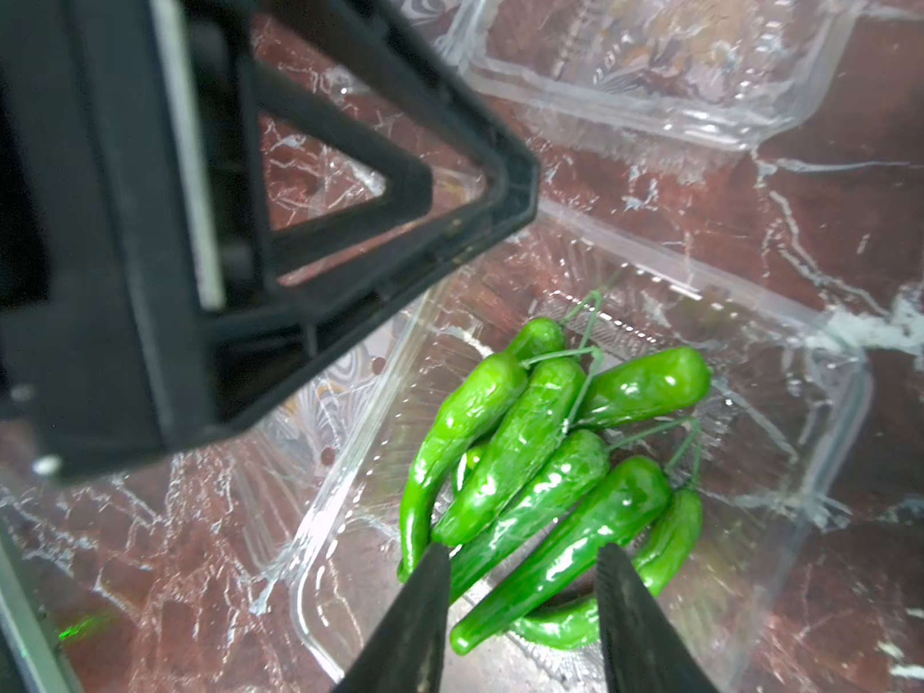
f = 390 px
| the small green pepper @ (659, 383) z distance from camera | 152 mm |
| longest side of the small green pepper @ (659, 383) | 52 mm |
